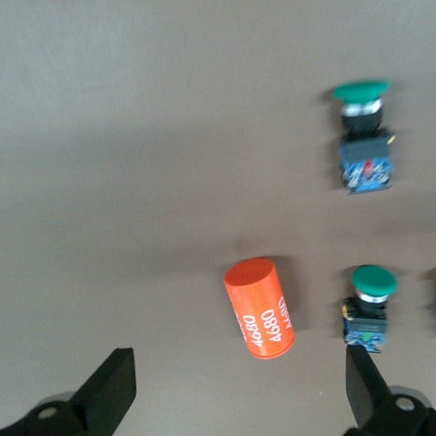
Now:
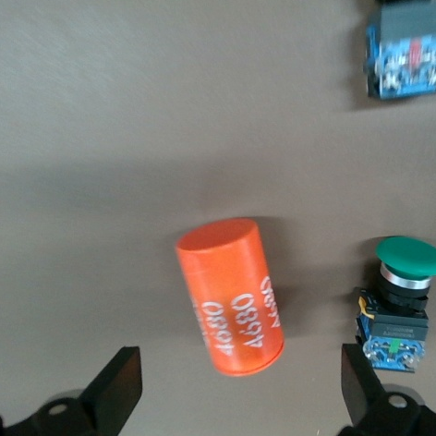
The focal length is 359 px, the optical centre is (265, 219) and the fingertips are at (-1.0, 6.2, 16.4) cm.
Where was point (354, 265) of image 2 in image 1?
[340, 283]
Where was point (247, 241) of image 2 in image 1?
[269, 278]
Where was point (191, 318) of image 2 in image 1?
[234, 322]
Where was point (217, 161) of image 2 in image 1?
[246, 222]
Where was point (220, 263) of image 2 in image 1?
[253, 293]
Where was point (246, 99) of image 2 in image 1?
[263, 184]
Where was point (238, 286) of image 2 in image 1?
[264, 306]
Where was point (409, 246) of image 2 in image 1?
[373, 275]
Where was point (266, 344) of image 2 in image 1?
[283, 338]
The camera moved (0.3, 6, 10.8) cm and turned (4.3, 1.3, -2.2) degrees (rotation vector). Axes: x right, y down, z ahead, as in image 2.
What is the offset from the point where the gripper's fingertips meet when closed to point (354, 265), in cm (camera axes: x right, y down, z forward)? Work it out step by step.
In image 1: (340, 283)
Lens distortion: small
With the camera's turn undone = (340, 283) rotated by (-4.3, -1.3, 2.2) degrees = (330, 314)
Shift in y = 314 - 265 = 49 px
Pixels from centre = 314 - 219 = 95 px
Depth = (focal length * move down - pixels from centre * move ahead) / shift = (359 * 6 - 95 * 10.8) / 49 = (2154 - 1026) / 49 = 1128 / 49 = 23.0 cm
Right of the camera = (x - centre x) * depth / focal length = (354 - 265) * 23.0 / 359 = 5.7 cm
Down from the camera = (y - centre y) * depth / focal length = (265 - 219) * 23.0 / 359 = 2.9 cm
Offset = (right, down, depth) - fingertips = (5.7, 2.9, 23.0) - (-1.0, 6.2, 16.4) = (6.7, -3.3, 6.6) cm
Between the fingers? no
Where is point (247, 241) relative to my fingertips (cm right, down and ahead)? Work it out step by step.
In image 1: (269, 278)
Lens distortion: small
With the camera's turn undone = (269, 278) rotated by (-4.3, -1.3, 2.2) degrees = (258, 306)
Shift in y = 306 - 241 = 65 px
Pixels from centre = 306 - 219 = 87 px
Depth = (focal length * move down - pixels from centre * move ahead) / shift = (359 * 6 - 87 * 10.8) / 65 = (2154 - 939.6) / 65 = 1214.4 / 65 = 18.7 cm
Right of the camera = (x - centre x) * depth / focal length = (247 - 265) * 18.7 / 359 = -0.9 cm
Down from the camera = (y - centre y) * depth / focal length = (241 - 219) * 18.7 / 359 = 1.1 cm
Offset = (right, down, depth) - fingertips = (-0.9, 1.1, 18.7) - (-1.0, 6.2, 16.4) = (0.1, -5.1, 2.3) cm
Between the fingers? no
